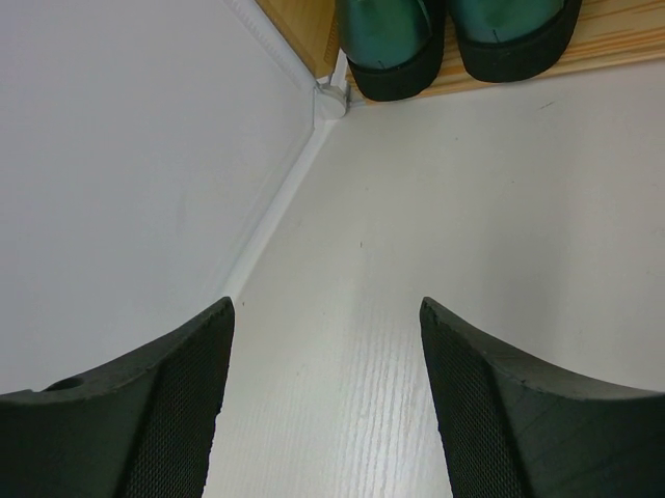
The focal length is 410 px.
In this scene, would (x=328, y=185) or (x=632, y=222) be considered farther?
(x=328, y=185)

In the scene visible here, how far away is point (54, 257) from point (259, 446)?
196 millimetres

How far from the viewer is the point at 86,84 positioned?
0.20 metres

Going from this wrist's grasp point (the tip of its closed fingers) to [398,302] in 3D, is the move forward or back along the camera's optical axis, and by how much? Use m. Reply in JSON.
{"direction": "forward", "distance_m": 0.140}

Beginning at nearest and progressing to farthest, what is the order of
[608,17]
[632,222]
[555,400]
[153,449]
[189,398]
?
[555,400]
[153,449]
[189,398]
[632,222]
[608,17]

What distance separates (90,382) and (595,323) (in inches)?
9.87

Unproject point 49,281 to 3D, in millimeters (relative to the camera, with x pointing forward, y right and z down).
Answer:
(231, -162, 18)

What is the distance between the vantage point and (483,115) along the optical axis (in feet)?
0.98

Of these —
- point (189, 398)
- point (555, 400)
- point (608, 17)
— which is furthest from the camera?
point (608, 17)

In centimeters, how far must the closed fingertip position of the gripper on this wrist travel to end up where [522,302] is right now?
15.9

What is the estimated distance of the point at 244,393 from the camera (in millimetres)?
329

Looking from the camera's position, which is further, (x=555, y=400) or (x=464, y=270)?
(x=464, y=270)

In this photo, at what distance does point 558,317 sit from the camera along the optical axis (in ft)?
0.79

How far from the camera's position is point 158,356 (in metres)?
0.09

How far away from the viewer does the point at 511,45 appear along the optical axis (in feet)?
0.84

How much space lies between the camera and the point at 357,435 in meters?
0.28

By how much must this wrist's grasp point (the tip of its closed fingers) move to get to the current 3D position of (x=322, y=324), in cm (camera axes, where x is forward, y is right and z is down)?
(16.4, -0.4, 3.7)

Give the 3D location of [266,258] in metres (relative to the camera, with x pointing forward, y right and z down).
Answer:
(0.359, -0.056, 0.008)

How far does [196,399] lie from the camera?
4.26 inches

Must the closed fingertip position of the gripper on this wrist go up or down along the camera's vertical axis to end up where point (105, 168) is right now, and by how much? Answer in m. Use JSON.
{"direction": "up", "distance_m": 0.067}

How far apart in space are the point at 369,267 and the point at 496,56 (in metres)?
0.17

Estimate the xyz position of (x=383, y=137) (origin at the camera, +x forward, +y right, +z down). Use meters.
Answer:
(0.335, 0.044, -0.093)

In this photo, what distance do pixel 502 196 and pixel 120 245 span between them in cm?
25.4

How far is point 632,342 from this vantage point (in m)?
0.22

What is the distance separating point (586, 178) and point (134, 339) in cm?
32.9

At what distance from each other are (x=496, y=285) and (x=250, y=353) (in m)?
0.20
